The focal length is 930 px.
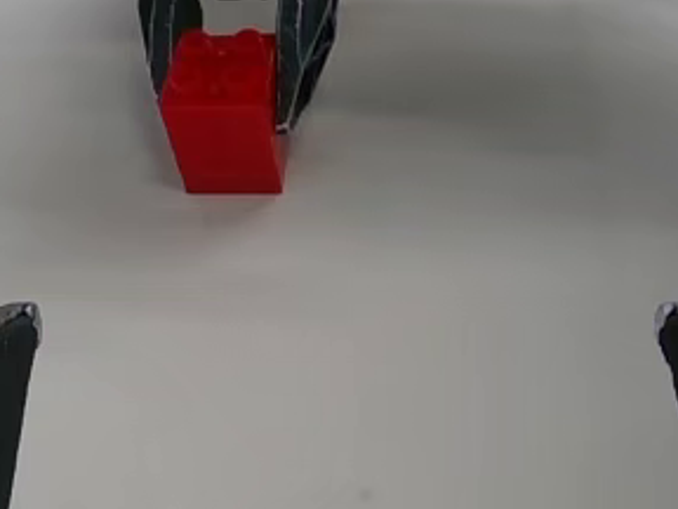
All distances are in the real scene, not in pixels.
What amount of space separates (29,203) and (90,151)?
0.093 feet

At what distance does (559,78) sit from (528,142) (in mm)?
36

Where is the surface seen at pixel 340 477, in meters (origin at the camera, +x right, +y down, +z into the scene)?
(0.000, 0.050, 0.206)

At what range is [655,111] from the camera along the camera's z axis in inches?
11.76

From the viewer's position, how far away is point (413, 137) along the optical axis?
292mm

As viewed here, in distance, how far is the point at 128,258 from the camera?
0.850 ft

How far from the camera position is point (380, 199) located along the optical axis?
273 mm

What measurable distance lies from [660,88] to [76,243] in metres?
0.190

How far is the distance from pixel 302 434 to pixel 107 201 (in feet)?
0.343

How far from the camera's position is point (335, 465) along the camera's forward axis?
0.208m

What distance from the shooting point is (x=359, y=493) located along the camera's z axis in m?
0.203

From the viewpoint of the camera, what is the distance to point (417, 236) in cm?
26.1

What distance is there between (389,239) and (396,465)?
2.89 inches

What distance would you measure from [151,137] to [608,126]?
0.469 feet

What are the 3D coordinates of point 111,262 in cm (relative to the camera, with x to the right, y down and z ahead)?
(-6.4, 0.2, 25.8)

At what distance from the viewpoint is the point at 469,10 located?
34.6 centimetres

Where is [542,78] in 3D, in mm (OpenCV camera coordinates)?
(66, -57, 313)

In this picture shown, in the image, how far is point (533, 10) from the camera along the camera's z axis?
34.5cm
